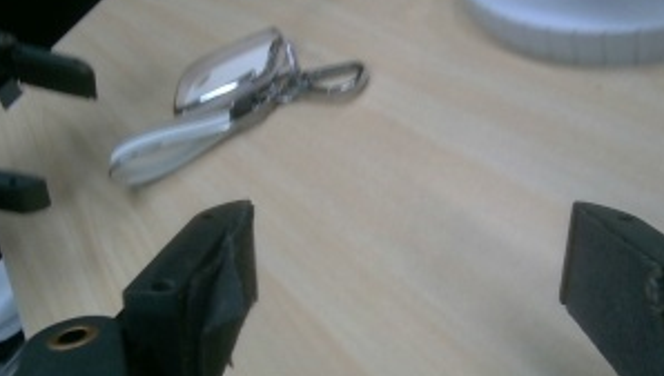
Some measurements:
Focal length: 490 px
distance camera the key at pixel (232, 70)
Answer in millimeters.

261

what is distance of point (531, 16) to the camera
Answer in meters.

0.180

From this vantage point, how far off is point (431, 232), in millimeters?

170

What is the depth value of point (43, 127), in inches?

14.5

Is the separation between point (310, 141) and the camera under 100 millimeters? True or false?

false

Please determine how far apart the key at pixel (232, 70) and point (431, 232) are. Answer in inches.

5.8

